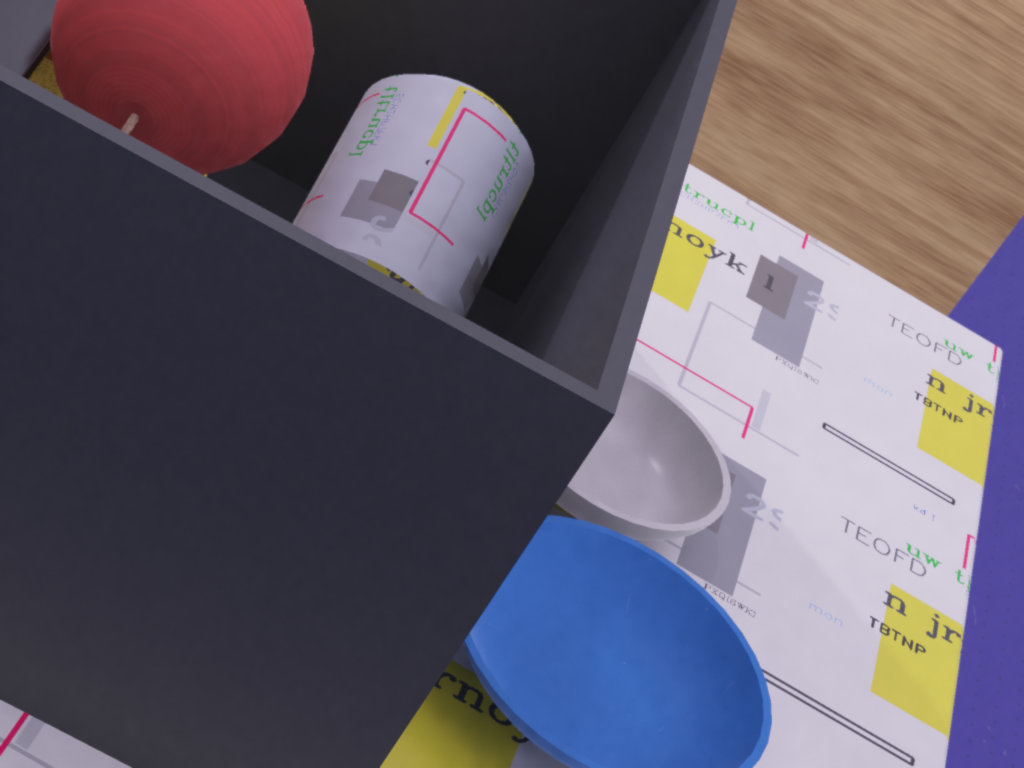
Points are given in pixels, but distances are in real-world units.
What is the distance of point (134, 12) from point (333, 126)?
0.206m

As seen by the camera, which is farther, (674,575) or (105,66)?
(674,575)

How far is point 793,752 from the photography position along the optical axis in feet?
2.420

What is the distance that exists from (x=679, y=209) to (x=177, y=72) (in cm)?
38.2

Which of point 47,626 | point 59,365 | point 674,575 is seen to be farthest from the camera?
point 674,575

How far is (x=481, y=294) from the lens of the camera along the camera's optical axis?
0.847 m

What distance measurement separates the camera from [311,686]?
57.7 cm

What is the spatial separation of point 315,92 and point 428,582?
0.315m

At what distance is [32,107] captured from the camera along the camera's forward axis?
50.5 centimetres

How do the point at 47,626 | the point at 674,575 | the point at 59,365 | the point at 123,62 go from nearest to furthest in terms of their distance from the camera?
1. the point at 59,365
2. the point at 47,626
3. the point at 123,62
4. the point at 674,575

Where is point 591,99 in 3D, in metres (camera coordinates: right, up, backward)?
(0.028, 0.100, -0.803)

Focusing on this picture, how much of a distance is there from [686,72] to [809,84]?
1.615ft

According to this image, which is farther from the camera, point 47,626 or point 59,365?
point 47,626

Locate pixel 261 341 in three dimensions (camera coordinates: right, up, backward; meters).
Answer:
(-0.058, 0.010, -0.525)

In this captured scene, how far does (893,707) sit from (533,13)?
26.8cm

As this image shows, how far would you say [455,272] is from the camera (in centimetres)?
69.7

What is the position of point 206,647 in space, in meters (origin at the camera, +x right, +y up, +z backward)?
(-0.077, -0.067, -0.577)

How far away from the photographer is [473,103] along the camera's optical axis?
71.6 centimetres

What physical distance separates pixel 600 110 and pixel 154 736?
0.306m

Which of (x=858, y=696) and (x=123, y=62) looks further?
(x=858, y=696)

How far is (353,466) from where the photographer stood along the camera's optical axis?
0.539 metres

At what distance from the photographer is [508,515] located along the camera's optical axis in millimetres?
537

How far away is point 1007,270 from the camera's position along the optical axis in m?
2.668
